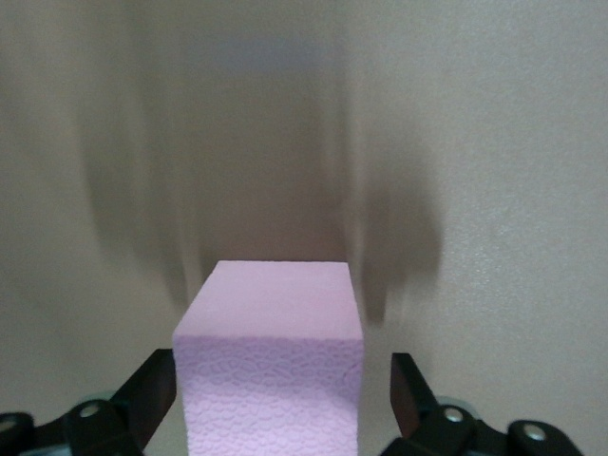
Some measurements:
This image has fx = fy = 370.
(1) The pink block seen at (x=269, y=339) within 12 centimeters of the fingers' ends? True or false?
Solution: true
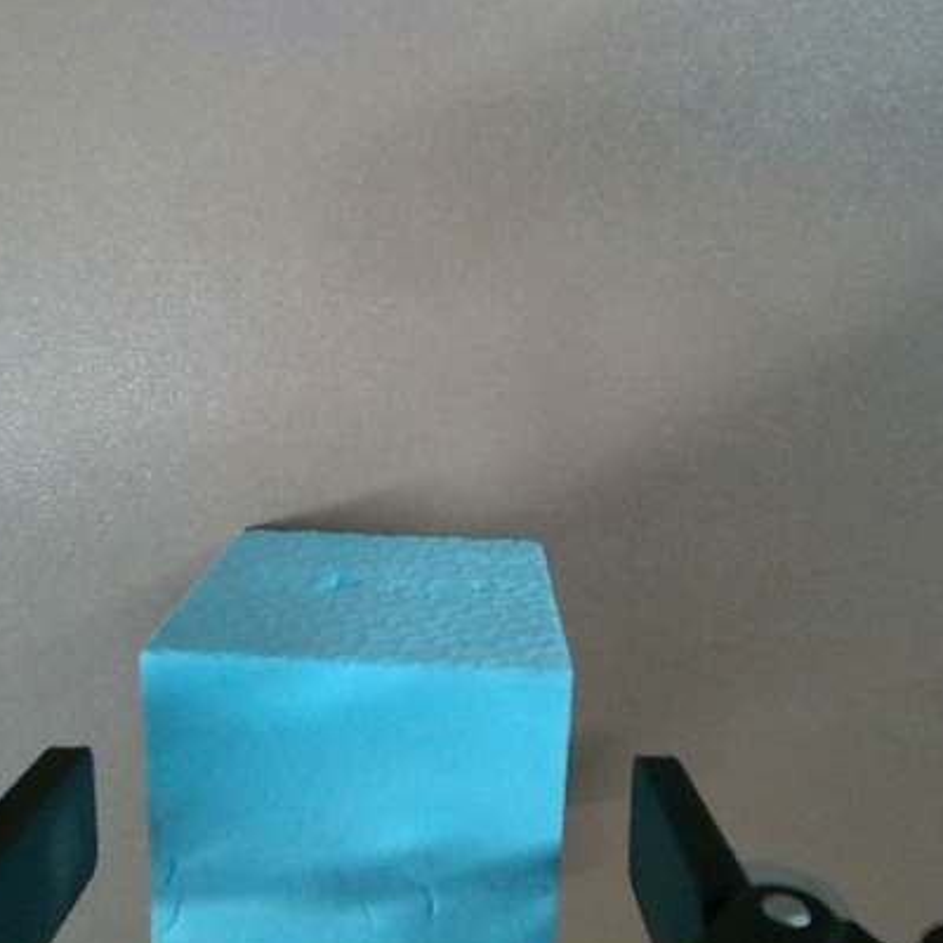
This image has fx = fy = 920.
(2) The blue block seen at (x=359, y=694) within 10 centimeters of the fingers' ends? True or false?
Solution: true
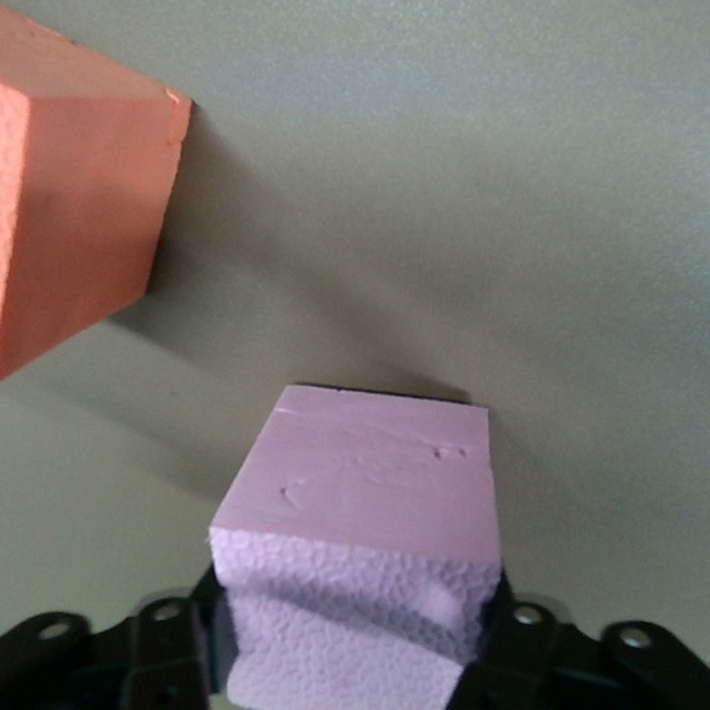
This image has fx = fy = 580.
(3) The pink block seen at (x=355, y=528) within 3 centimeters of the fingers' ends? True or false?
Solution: false
